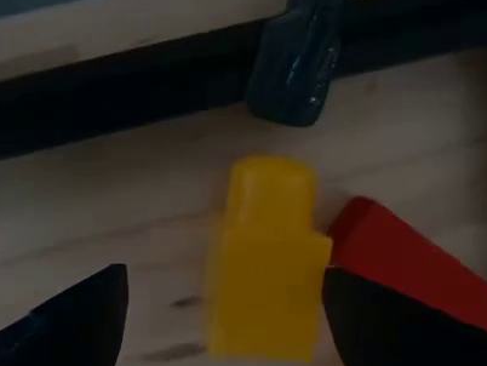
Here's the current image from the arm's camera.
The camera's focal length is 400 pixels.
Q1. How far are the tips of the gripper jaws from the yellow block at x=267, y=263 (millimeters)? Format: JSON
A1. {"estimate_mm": 11}

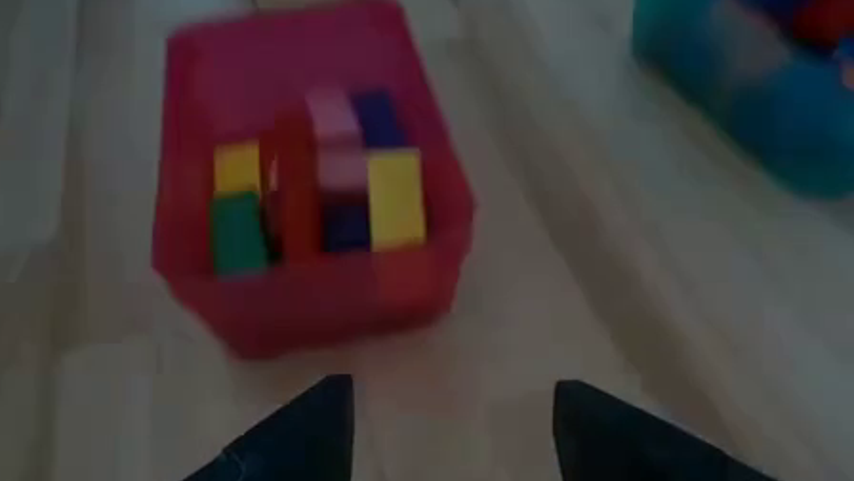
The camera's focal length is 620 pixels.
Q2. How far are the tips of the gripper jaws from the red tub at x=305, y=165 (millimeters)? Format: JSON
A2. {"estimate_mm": 196}

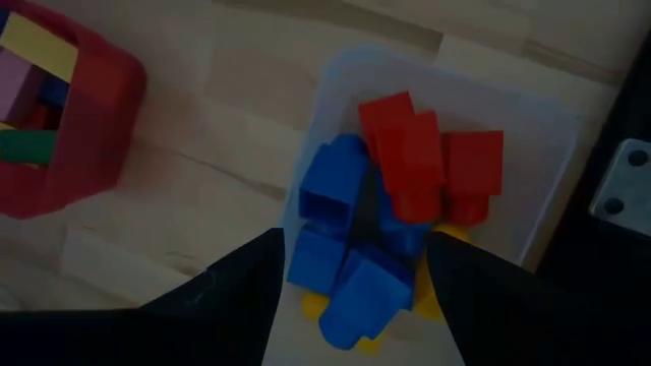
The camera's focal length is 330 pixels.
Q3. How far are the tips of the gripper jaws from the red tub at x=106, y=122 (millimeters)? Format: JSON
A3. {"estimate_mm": 208}

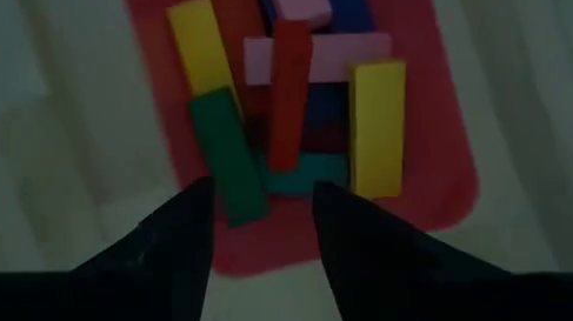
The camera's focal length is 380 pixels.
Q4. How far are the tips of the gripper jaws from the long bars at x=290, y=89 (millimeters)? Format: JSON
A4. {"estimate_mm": 77}

